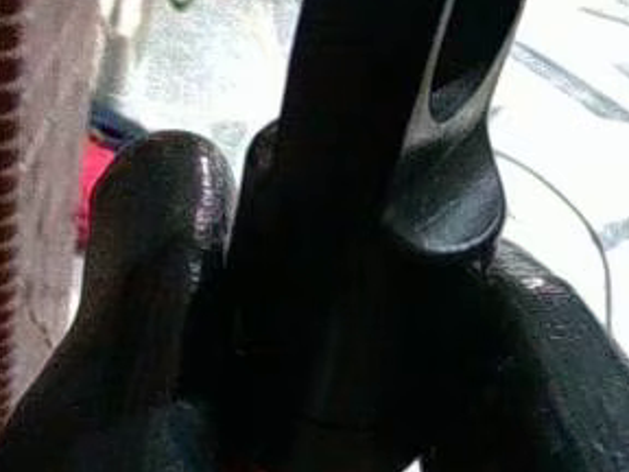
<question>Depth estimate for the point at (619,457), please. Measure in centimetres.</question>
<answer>6.3 centimeters.</answer>
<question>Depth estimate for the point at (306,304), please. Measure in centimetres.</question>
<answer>7.3 centimeters.</answer>
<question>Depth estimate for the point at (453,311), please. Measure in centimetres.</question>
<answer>7.2 centimeters.</answer>
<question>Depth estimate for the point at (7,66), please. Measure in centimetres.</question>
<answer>43.2 centimeters.</answer>
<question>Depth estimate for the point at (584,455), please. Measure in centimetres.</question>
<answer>6.3 centimeters.</answer>
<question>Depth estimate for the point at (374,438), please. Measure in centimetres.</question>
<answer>8.2 centimeters.</answer>
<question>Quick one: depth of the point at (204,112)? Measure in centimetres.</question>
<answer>128.3 centimeters.</answer>
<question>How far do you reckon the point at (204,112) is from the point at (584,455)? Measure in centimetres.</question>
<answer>124.8 centimeters.</answer>
